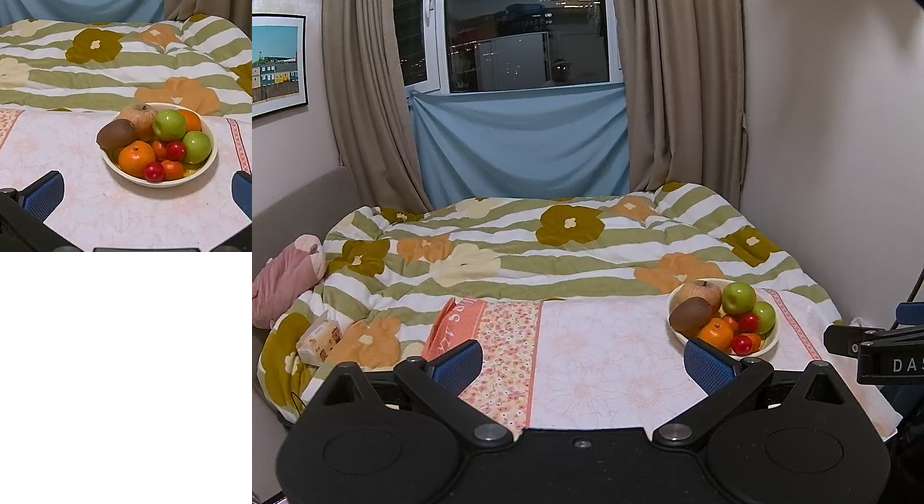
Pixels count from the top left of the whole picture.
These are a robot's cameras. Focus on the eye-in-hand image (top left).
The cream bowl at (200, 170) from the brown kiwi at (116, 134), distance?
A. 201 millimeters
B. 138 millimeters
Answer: B
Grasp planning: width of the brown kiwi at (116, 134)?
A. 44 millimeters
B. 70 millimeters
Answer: A
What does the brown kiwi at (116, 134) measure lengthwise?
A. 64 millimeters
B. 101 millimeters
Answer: A
